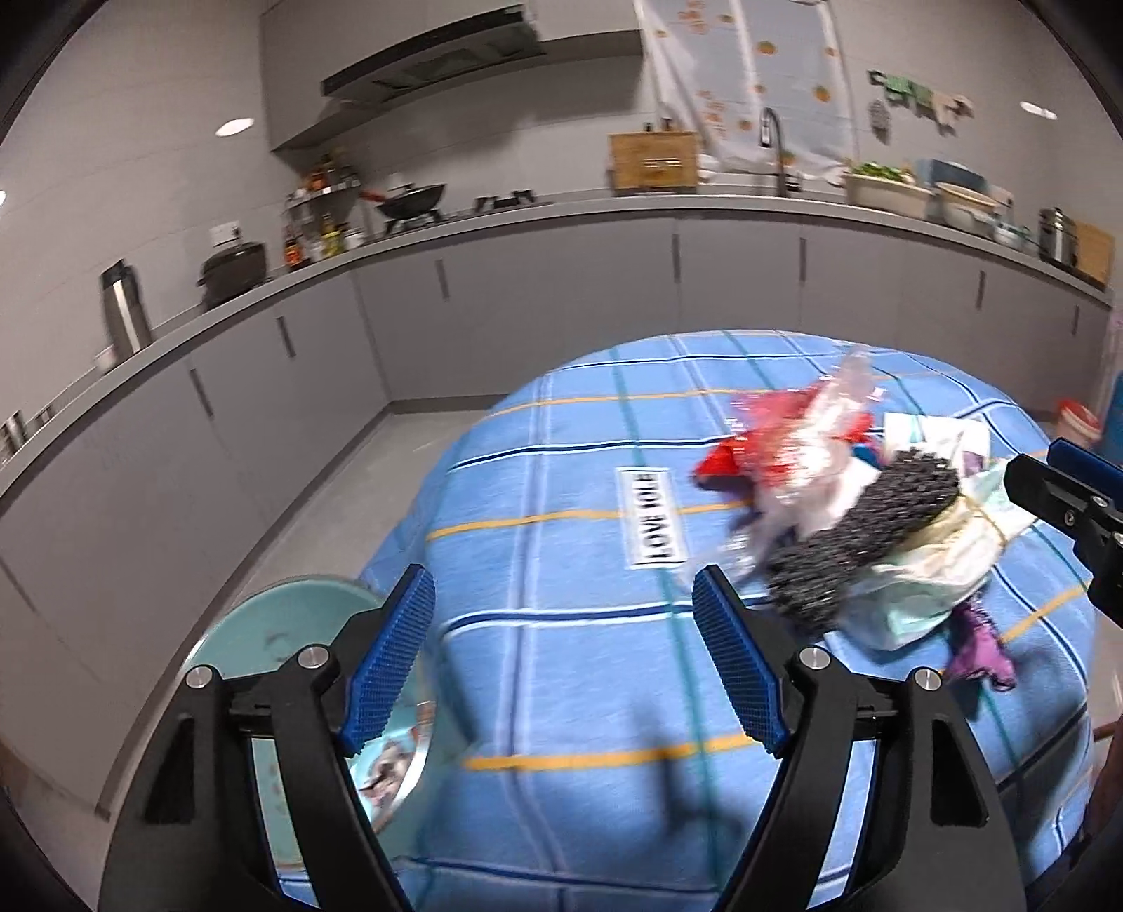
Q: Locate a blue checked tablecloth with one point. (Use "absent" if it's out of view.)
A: (576, 548)
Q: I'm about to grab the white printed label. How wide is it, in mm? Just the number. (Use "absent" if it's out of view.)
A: 36
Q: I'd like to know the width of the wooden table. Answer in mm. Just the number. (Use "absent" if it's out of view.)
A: absent
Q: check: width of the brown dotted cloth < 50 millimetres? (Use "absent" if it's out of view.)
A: absent
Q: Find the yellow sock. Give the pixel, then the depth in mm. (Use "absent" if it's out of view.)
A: absent
